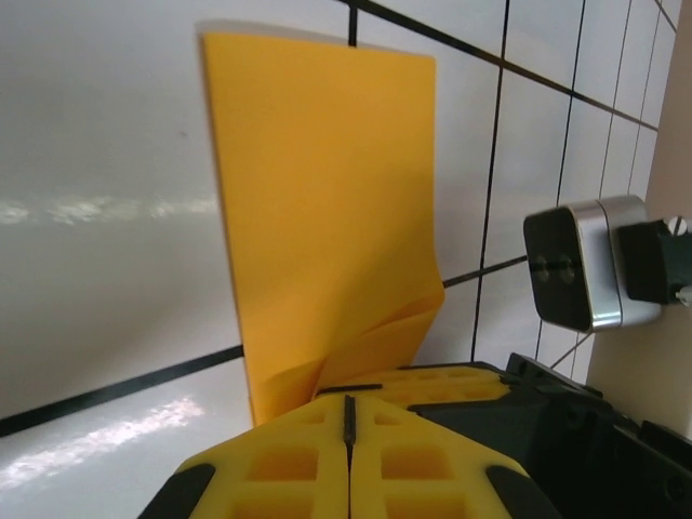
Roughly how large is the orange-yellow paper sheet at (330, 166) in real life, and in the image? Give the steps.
Actual size ≈ 10.9 cm
Opposite edges: (318, 43), (352, 375)
Size in the image = √((352 − 318)² + (375 − 43)²) = 334 px
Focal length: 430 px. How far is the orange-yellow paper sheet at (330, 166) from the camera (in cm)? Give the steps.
Depth = focal length × actual size / size in the image = 430 × 10.9 / 334 = 14.0 cm
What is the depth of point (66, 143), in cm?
8.2
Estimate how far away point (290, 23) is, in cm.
11.3
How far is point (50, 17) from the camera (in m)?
0.077
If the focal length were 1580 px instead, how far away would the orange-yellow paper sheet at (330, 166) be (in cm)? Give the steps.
Depth = focal length × actual size / size in the image = 1580 × 10.9 / 334 = 51.6 cm
